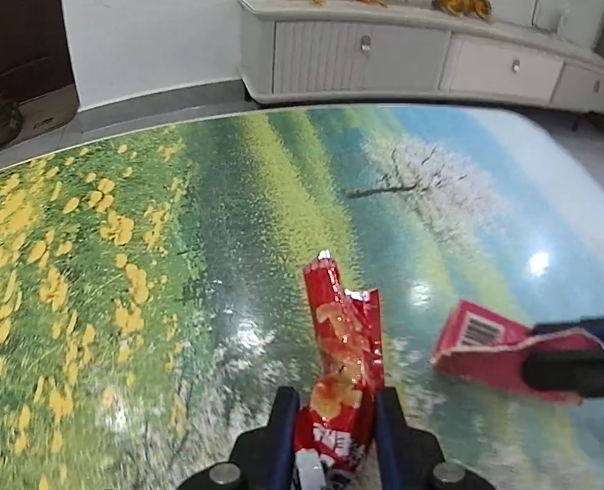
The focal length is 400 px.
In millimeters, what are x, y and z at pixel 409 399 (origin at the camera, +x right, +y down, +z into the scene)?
(45, 65, 155)

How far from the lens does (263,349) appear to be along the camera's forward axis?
172 mm

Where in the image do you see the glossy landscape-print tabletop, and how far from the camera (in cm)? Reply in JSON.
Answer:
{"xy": [84, 261], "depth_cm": 20.7}

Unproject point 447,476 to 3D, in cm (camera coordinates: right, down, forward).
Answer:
(3.0, 4.8, 6.8)

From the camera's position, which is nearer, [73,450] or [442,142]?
[73,450]

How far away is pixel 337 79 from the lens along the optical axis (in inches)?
45.03

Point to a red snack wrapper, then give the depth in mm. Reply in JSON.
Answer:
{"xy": [343, 337], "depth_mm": 118}

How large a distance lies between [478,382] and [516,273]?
82mm

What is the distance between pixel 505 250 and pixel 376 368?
0.149m

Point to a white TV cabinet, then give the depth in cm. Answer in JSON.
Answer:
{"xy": [407, 53], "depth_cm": 113.3}

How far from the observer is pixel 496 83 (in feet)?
4.253

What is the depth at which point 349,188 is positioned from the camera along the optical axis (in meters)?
0.257

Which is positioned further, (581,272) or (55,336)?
(581,272)

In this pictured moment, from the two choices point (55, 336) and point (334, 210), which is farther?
point (334, 210)

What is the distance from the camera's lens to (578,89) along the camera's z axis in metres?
1.367

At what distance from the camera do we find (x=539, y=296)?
0.198m

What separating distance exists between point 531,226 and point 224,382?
0.222 m

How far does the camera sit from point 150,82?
1267mm

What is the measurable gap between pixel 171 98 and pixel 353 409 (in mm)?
1436

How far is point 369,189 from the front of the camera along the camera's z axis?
0.257m
